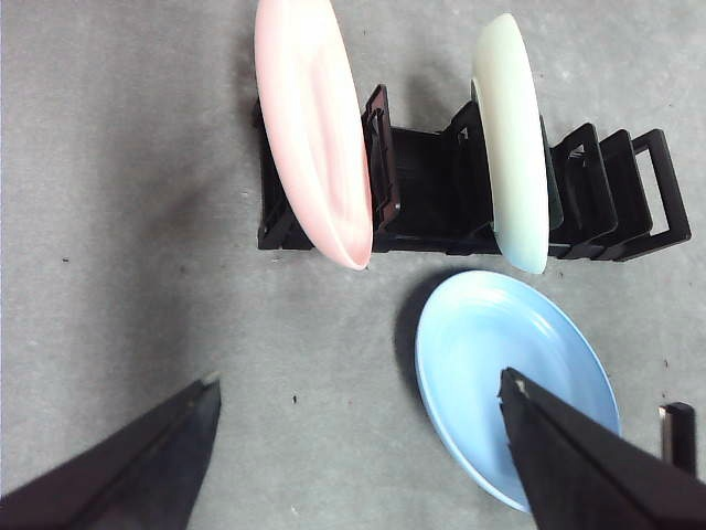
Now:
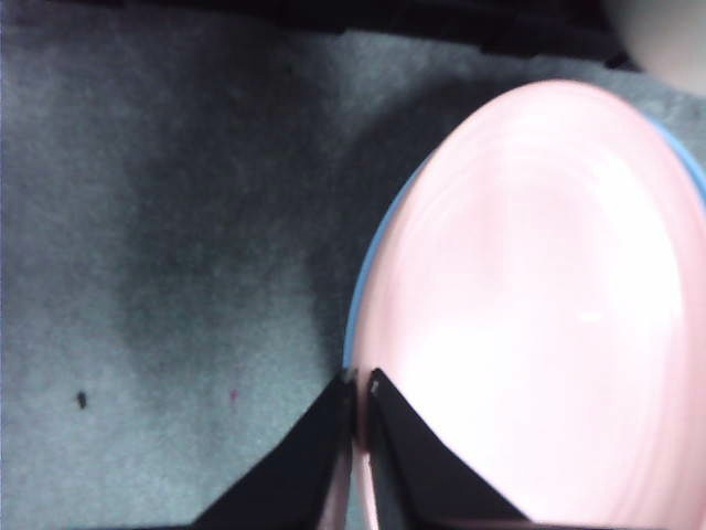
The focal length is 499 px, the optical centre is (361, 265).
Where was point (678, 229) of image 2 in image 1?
[551, 329]
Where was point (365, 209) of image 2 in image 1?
[400, 322]
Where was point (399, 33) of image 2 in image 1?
[409, 249]
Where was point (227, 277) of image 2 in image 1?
[346, 351]
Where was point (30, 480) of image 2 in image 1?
[277, 431]
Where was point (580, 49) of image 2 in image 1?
[490, 250]
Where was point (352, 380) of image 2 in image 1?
on the gripper
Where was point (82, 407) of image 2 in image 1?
[295, 402]
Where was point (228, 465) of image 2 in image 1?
[349, 433]
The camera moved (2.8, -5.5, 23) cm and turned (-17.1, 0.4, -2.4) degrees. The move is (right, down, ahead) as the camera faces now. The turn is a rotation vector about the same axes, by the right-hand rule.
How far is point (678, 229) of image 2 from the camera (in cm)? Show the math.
In image 1: (551, 329)
Lens distortion: small
Corrected for the turn = (551, 329) rotated by (17.1, -0.4, 2.4) degrees = (548, 187)
Parallax in x = 548 - 678 = -130 px
Pixels from centre = 548 - 361 = 187 px
Depth = (focal length * move right - pixels from centre * move ahead) / parallax = (499 * 2.8 - 187 * 23) / (-130) = (1397.2 - 4301) / (-130) = -2903.8 / (-130) = 22.3 cm
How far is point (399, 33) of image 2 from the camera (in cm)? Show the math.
In image 1: (409, 249)
Lens distortion: small
Corrected for the turn = (409, 249) rotated by (17.1, -0.4, 2.4) degrees = (412, 96)
Parallax in y = 96 - 33 = 63 px
Pixels from centre = 96 - 265 = -169 px
Depth = (focal length * move down - pixels from centre * move ahead) / parallax = (499 * (-5.5) - (-169) * 23) / 63 = (-2744.5 - (-3887)) / 63 = 1142.5 / 63 = 18.1 cm
